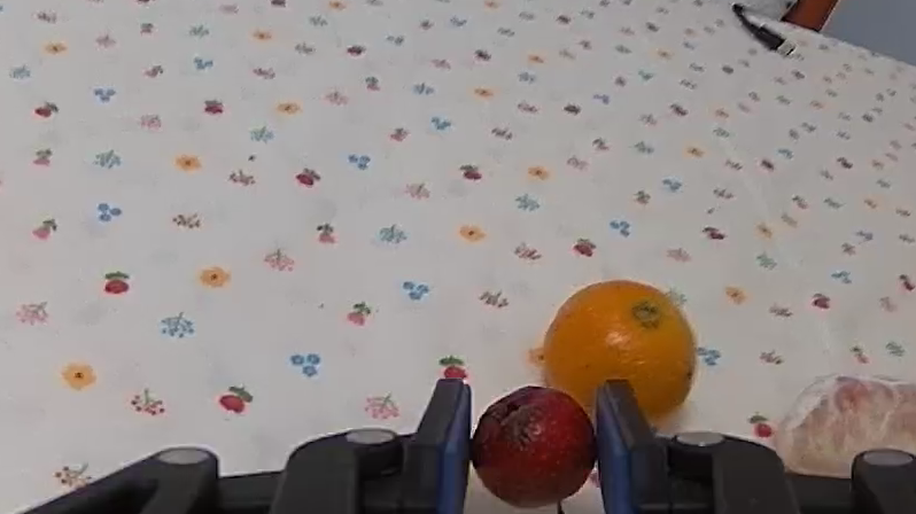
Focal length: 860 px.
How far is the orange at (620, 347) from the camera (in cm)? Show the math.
Actual size: about 3.7 cm
Endpoints: (545, 336), (694, 358)
Size in the image = sqrt((694 - 545)^2 + (358 - 336)^2) = 151 px
Depth = focal length * actual size / size in the image = 860 * 3.7 / 151 = 21.1 cm
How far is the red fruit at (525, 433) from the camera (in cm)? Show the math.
Actual size: about 2.0 cm
Endpoints: (504, 397), (564, 497)
Size in the image = sqrt((564 - 504)^2 + (497 - 397)^2) = 117 px
Depth = focal length * actual size / size in the image = 860 * 2.0 / 117 = 14.7 cm
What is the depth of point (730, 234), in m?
0.305
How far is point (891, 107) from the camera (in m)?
0.476
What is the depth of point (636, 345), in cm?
19.8
